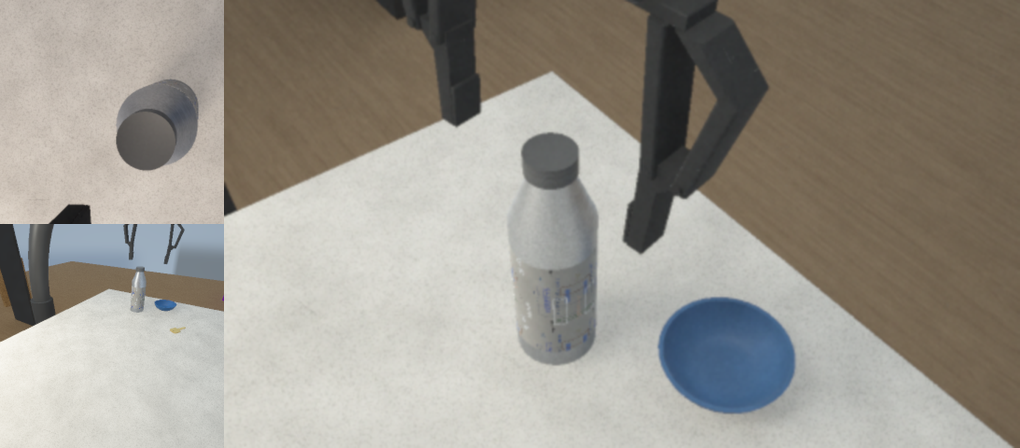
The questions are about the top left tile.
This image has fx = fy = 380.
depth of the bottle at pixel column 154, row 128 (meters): 0.185
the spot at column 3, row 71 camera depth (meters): 0.375
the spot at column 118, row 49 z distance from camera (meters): 0.346
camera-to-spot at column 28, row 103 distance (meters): 0.372
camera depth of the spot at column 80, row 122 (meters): 0.362
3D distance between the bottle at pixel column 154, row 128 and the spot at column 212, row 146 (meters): 0.169
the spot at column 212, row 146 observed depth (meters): 0.336
